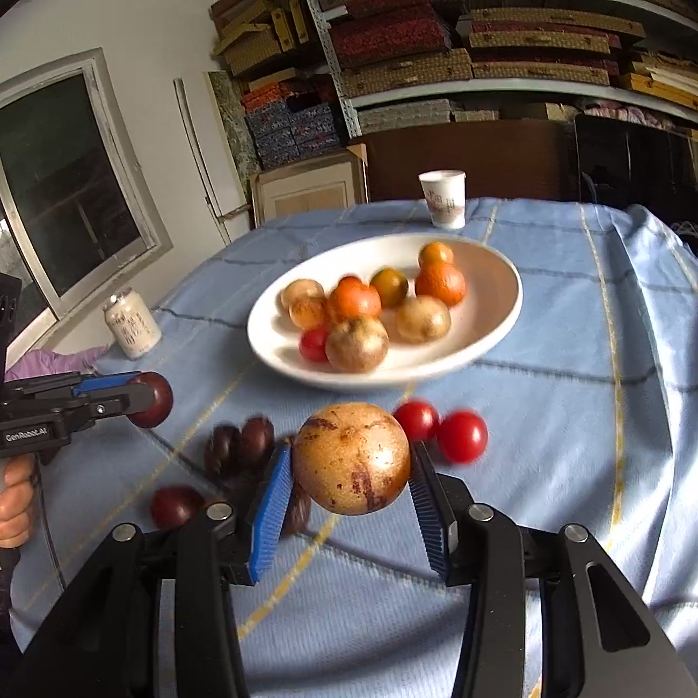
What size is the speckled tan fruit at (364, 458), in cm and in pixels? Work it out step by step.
Physical span ≈ 4.1 cm
Edge pixels: (292, 458), (409, 458)
Apparent span = 409 - 292 = 117 px
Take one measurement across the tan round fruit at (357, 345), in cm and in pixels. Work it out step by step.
Physical span ≈ 4.5 cm
Edge pixels: (327, 356), (387, 336)
Apparent span = √((387 - 327)² + (356 - 336)²) = 63 px
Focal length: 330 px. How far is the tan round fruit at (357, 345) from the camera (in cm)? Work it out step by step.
Depth = focal length · physical span / apparent span = 330 · 4.5 / 63 = 23.6 cm
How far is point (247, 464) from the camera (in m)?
0.192
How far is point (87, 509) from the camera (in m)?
0.208
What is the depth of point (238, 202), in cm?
150.5
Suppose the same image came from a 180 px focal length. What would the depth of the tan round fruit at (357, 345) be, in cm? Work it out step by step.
Depth = focal length · physical span / apparent span = 180 · 4.5 / 63 = 12.9 cm
